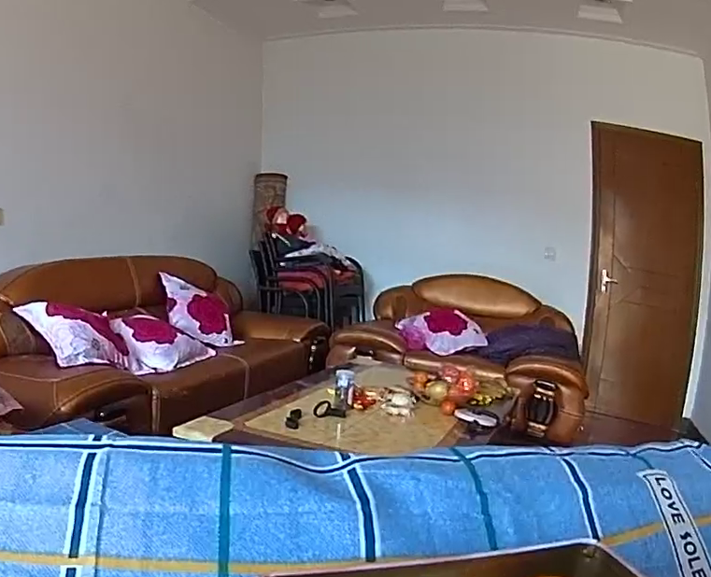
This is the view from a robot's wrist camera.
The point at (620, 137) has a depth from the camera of 389.4 cm.
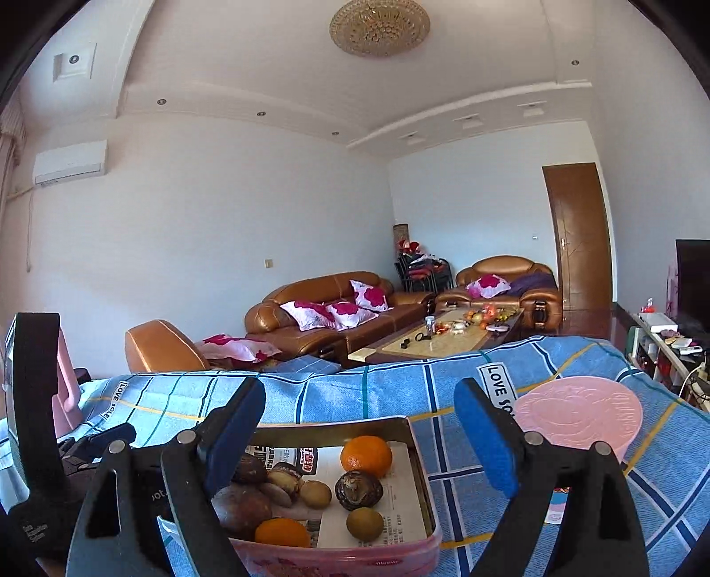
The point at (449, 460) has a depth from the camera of 22.2 cm.
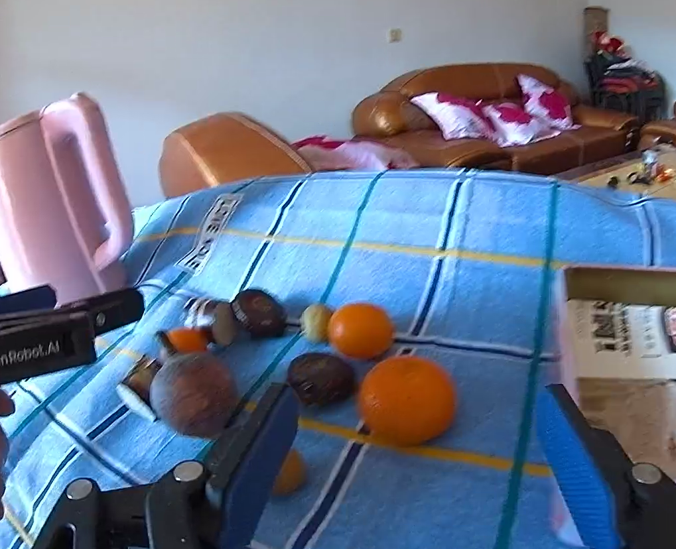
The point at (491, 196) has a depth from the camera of 30.1 cm.
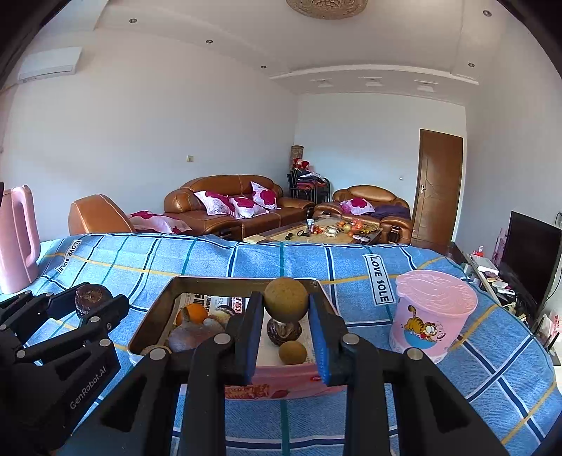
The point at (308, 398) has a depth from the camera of 15.6 cm.
